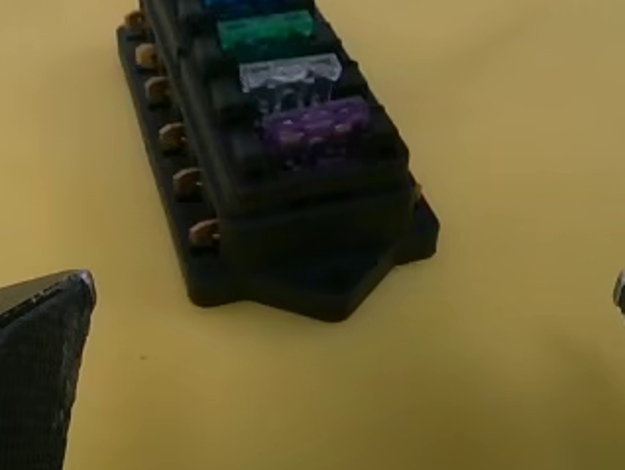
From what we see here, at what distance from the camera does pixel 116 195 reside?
0.584ft

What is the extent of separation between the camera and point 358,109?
0.152m

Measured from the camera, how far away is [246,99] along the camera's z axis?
154mm

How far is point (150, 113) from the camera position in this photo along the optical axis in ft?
0.605

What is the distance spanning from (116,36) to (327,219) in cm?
10.2

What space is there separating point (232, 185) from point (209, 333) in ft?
0.098

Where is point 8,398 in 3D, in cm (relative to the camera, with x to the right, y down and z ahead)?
(-2.9, 1.6, 7.3)

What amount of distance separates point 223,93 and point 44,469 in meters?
0.091

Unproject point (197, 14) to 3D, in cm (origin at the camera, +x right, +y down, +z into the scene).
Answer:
(-2.7, -5.0, 17.6)

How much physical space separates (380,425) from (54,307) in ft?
0.212

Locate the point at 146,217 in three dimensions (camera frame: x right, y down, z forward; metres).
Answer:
(-0.038, -0.004, 0.173)

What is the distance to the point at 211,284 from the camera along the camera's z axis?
0.483ft

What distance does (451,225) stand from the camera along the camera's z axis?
0.174m

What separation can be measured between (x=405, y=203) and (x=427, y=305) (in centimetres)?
2.2

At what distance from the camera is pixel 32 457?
7.9 cm

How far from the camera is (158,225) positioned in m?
0.172

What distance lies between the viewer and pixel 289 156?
14.4cm

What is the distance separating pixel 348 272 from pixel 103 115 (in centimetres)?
8.8
